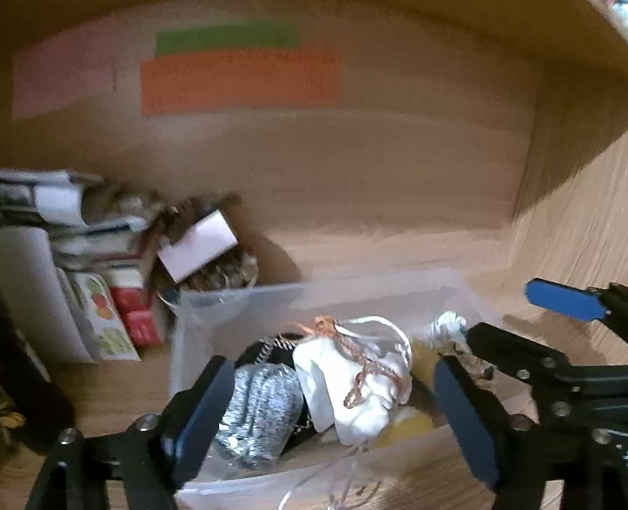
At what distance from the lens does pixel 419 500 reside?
0.157 meters

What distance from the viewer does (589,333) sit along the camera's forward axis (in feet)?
0.938

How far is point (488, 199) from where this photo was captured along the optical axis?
0.413 meters

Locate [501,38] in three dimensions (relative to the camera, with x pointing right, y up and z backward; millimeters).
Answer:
(231, 286, -267)

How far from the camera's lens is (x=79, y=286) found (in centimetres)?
20.5

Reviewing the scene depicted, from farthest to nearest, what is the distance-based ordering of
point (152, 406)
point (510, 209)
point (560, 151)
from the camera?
point (510, 209)
point (560, 151)
point (152, 406)

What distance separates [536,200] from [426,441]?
16.34 inches

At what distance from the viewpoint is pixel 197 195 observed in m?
0.315

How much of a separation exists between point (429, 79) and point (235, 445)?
1.298ft

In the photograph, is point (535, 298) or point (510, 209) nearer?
point (535, 298)

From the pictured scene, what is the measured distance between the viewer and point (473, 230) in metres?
0.436

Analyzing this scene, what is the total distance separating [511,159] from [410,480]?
44.2 cm

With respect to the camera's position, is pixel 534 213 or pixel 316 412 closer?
pixel 316 412

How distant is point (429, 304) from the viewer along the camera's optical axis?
12.06 inches

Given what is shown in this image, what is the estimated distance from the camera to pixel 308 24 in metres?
0.250

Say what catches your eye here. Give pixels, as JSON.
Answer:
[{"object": "orange cord", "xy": [350, 396]}, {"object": "clear plastic bin", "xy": [315, 487]}]

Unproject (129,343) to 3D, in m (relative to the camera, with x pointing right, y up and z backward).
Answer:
(-0.177, -0.079, -0.247)

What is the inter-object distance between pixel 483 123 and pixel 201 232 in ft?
1.225
